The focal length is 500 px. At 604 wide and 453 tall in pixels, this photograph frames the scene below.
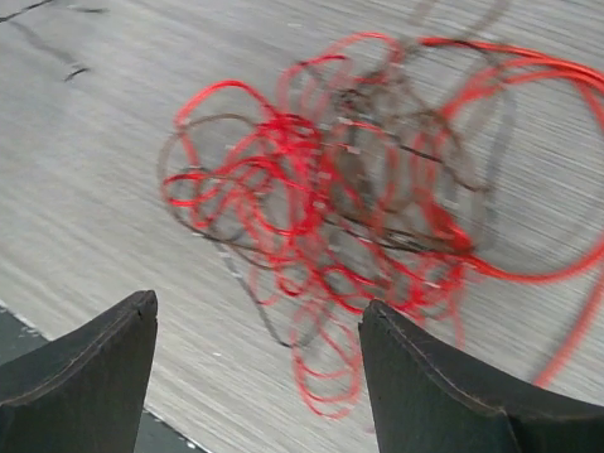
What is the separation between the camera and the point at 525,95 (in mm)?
256

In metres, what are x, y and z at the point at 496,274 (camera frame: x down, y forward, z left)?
(0.024, 0.250, -0.096)

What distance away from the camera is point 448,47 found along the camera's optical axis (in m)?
0.27

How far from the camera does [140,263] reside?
1.003 ft

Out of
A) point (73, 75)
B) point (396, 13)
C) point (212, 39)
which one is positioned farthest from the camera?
point (73, 75)

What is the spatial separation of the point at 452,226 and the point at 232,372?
15.0cm

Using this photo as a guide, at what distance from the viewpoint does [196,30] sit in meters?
0.30

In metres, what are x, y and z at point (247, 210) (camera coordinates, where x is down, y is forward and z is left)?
(-0.009, 0.289, 0.032)

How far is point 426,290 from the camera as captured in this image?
26.5cm

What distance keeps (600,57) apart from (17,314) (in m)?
0.38

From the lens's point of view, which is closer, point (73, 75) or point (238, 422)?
point (238, 422)

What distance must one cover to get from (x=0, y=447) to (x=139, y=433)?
0.27m

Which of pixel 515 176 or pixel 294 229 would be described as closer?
pixel 515 176

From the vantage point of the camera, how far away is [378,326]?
0.13m

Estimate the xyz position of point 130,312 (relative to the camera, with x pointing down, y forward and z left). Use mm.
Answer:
(22, 122, 44)

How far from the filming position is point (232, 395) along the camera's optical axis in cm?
29.0

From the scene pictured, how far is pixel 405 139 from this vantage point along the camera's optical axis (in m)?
0.27

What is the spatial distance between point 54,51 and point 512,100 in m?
0.28

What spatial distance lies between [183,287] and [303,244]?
0.263 feet

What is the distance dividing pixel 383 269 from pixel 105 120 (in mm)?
199

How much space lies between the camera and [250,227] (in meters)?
0.29

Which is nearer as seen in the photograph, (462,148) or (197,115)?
(462,148)

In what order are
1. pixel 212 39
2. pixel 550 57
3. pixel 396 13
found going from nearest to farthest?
pixel 550 57 → pixel 396 13 → pixel 212 39
